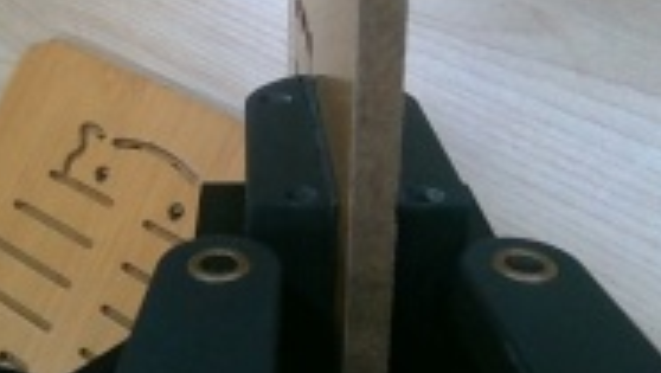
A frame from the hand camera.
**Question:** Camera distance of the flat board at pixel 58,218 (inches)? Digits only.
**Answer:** 10.1

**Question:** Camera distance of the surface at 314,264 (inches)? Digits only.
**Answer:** 3.2

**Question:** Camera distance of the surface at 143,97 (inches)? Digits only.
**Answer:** 10.2

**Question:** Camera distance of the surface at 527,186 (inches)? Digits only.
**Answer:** 9.1

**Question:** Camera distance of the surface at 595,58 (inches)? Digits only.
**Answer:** 9.2

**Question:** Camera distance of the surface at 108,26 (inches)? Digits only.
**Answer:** 10.9

